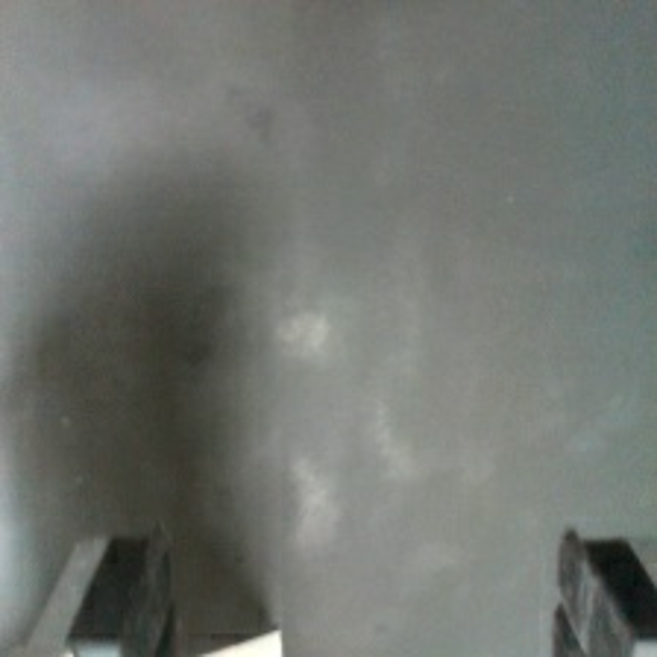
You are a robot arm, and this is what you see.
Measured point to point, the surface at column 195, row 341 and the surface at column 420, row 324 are 7cm apart.
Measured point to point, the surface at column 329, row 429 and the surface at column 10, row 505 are 10cm apart.
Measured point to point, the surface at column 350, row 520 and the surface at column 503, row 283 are 7cm apart.
